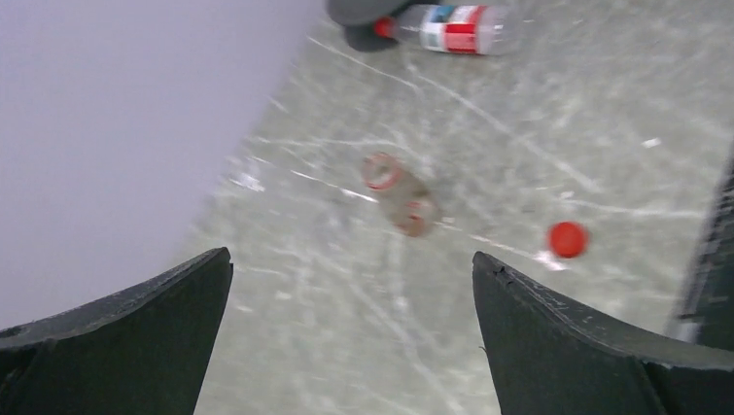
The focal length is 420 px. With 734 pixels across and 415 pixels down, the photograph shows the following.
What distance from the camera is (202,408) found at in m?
0.586

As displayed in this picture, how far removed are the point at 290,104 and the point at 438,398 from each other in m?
0.565

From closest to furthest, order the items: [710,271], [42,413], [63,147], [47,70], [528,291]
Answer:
1. [42,413]
2. [528,291]
3. [710,271]
4. [47,70]
5. [63,147]

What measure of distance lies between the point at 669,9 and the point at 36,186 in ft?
2.855

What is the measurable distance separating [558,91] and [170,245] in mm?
672

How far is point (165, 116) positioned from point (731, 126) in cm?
75.6

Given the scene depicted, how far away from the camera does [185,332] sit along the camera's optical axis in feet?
0.372

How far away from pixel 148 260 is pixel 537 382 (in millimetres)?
761

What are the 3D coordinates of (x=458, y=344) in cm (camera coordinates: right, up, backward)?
(10.3, -15.4, -47.0)

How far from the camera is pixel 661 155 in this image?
45.8 cm

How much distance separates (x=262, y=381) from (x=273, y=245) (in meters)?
0.199

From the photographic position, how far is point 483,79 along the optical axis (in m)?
0.611

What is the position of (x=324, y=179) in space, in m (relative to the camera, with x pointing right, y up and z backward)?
(-0.067, 0.045, -0.667)

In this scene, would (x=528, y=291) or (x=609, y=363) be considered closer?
(x=609, y=363)

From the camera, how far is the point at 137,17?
611 millimetres

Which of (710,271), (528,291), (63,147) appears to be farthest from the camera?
(63,147)

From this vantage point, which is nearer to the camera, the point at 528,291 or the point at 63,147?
the point at 528,291

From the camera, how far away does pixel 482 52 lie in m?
0.610

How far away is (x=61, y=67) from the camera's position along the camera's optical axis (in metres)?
0.559

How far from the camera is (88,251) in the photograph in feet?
2.126

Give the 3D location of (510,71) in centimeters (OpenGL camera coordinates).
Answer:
(20.5, 19.3, -59.5)

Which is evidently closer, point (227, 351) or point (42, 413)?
point (42, 413)

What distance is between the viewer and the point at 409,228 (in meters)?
0.528
